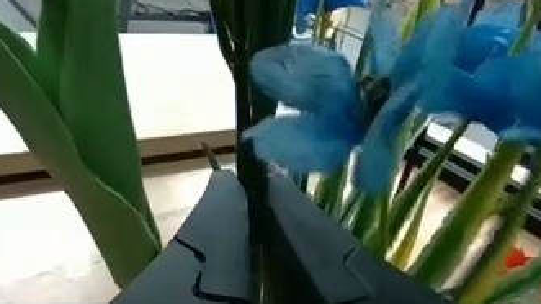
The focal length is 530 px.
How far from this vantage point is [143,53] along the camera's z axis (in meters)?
0.43

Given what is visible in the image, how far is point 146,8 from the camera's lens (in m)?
3.60

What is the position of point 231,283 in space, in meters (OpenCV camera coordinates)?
(-0.005, 0.016, 0.065)

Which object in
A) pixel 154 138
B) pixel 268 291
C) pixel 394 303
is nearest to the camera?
pixel 394 303

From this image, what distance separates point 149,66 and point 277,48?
0.32m

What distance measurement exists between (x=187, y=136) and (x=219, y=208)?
22.7cm

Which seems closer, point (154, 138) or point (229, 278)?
point (229, 278)

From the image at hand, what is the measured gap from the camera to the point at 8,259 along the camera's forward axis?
389mm

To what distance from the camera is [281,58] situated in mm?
97

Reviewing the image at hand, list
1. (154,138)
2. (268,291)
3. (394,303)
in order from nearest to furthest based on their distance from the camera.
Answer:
(394,303) < (268,291) < (154,138)

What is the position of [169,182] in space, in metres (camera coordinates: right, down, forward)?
(-0.106, 0.031, 0.544)

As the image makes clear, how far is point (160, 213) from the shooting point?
0.49 m

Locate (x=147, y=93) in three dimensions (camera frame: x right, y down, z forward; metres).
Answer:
(-0.083, -0.039, 0.349)

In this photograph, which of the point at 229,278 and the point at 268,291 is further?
the point at 268,291

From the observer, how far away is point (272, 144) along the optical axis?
0.10 metres

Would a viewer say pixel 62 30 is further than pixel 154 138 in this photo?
No

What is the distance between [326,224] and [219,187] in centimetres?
2.3

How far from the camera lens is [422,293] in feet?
0.22

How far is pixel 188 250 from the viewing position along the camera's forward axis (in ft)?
0.24

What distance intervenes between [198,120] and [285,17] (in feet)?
0.80

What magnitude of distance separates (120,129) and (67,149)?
11 mm

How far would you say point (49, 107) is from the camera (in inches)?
3.82
